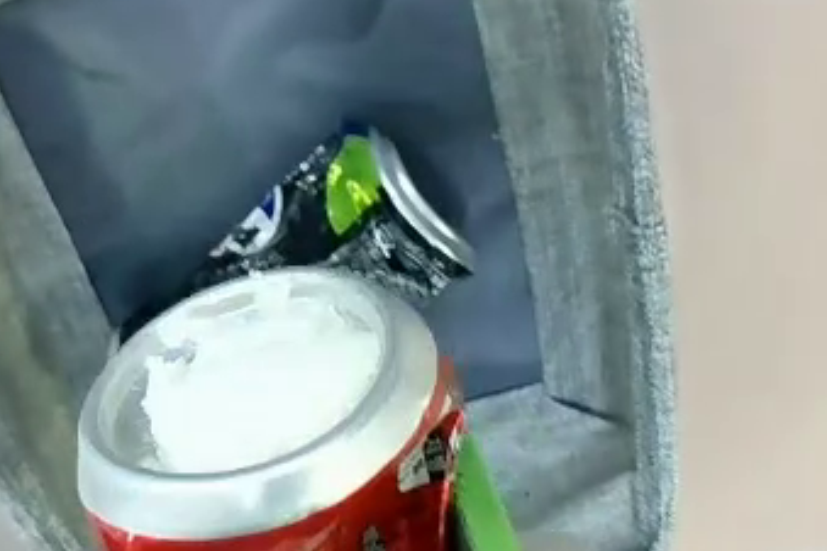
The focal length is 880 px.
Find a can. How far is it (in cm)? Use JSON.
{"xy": [267, 505], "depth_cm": 10.6}
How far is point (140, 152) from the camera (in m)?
0.30
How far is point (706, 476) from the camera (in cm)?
38.5
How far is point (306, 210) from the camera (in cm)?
29.8
